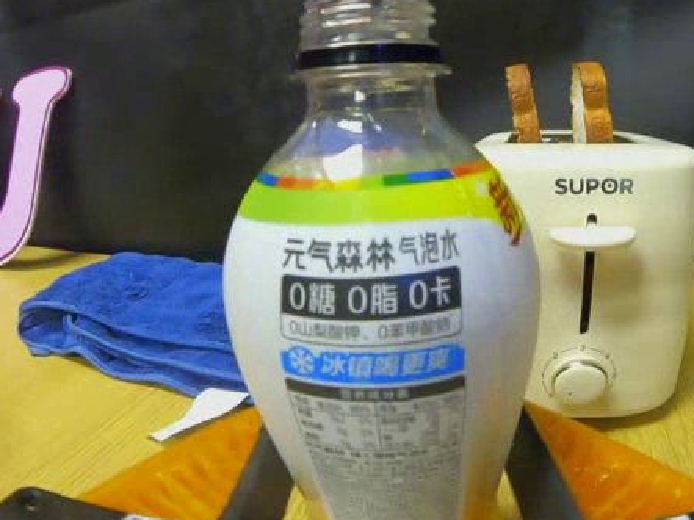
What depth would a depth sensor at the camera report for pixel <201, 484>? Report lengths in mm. 104 millimetres
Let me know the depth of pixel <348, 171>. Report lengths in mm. 80 millimetres
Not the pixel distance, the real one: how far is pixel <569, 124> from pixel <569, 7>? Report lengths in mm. 127 millimetres
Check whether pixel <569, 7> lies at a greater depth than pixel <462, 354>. yes
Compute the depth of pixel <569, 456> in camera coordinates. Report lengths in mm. 107 millimetres
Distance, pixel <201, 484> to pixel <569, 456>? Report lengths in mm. 88 millimetres
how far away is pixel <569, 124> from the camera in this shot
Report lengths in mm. 413 millimetres
